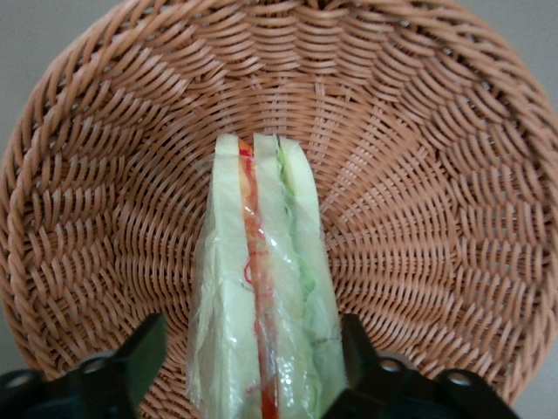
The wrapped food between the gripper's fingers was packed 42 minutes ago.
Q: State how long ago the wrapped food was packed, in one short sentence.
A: The wrapped food was packed 42 minutes ago.
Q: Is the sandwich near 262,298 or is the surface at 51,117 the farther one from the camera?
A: the surface at 51,117
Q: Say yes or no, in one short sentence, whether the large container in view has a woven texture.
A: Yes, the container is woven.
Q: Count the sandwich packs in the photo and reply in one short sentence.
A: There is one sandwich pack.
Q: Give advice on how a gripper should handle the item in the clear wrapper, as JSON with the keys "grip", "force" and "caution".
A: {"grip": "close on both sides of the item evenly", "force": "gentle", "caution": "avoid squashing the soft bread or tearing the wrapper"}
